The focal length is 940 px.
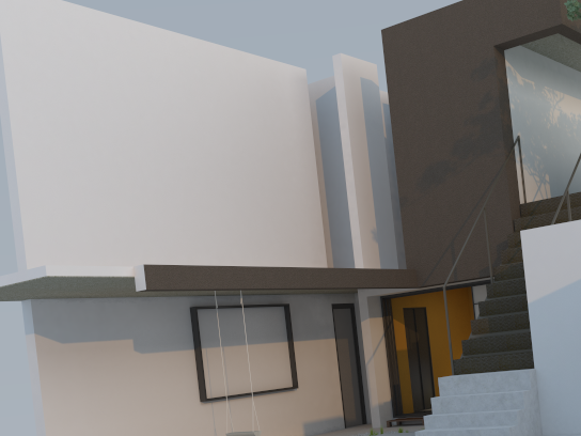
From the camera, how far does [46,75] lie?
11763mm

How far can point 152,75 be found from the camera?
42.9ft

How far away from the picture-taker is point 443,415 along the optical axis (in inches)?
398

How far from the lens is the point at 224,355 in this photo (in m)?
13.1

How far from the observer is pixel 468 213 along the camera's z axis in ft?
43.0

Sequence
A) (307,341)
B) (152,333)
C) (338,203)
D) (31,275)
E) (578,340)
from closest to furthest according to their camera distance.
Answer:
(31,275) < (578,340) < (152,333) < (307,341) < (338,203)

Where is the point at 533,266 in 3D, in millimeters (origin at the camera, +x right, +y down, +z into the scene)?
(2626, 510, 10130)

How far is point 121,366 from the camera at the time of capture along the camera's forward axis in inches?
461

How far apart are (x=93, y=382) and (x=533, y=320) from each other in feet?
17.2

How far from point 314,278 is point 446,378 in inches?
86.8

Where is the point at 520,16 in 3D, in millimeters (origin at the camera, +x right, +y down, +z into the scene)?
(3025, -2612, 12797)

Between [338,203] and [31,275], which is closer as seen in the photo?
[31,275]

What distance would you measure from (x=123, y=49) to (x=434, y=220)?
474cm

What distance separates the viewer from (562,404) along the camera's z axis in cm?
980

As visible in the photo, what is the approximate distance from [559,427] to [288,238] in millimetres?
5960

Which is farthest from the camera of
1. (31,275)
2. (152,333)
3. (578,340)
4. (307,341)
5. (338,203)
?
(338,203)

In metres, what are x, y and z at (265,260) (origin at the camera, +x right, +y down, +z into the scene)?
(-0.37, 0.63, 14.13)

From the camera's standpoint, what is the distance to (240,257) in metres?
13.7

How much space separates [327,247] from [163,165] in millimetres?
4091

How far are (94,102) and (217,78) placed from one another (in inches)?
92.6

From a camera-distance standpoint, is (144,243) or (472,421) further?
(144,243)

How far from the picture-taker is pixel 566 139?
14491mm

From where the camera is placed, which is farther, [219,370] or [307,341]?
[307,341]
